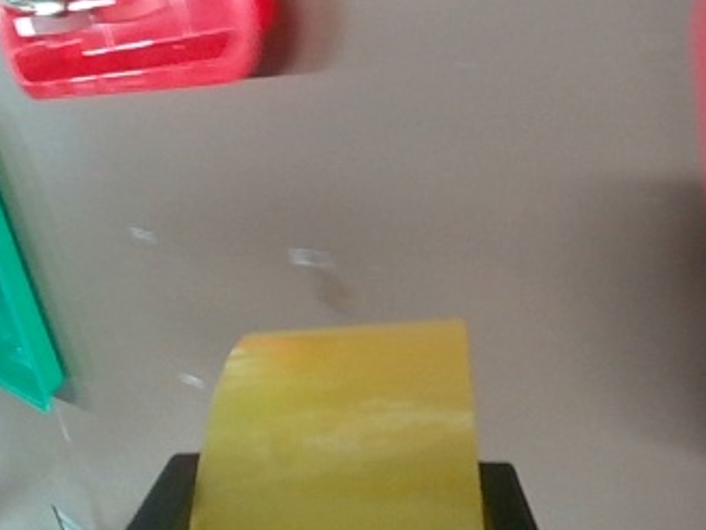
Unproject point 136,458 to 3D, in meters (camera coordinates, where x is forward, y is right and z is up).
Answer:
(0.876, -0.219, -0.195)

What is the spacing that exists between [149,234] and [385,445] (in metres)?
0.522

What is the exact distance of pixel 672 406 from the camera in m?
0.343

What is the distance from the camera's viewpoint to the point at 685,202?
300 mm

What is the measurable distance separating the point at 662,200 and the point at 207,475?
0.709ft

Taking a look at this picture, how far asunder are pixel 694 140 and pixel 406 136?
14.6cm

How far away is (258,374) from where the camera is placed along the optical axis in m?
0.178

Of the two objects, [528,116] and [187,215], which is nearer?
[528,116]

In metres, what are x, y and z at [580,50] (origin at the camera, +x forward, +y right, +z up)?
(0.306, 0.087, 0.082)

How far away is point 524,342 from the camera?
392mm

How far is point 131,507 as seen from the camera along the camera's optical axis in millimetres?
947

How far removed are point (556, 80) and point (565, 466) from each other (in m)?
0.193

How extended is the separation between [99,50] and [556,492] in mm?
409

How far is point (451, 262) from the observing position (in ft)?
1.339

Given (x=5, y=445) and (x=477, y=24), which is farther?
(x=5, y=445)

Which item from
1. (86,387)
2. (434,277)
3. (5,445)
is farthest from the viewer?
(5,445)

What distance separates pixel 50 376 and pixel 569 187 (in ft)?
2.456

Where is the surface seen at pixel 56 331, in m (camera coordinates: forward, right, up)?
(0.908, -0.313, -0.069)

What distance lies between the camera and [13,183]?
2.716ft

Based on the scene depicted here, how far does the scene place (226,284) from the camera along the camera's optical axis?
23.12 inches

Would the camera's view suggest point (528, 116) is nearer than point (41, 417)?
Yes

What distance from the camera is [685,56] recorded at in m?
0.277

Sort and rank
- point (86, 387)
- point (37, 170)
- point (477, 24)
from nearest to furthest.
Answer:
point (477, 24) < point (37, 170) < point (86, 387)
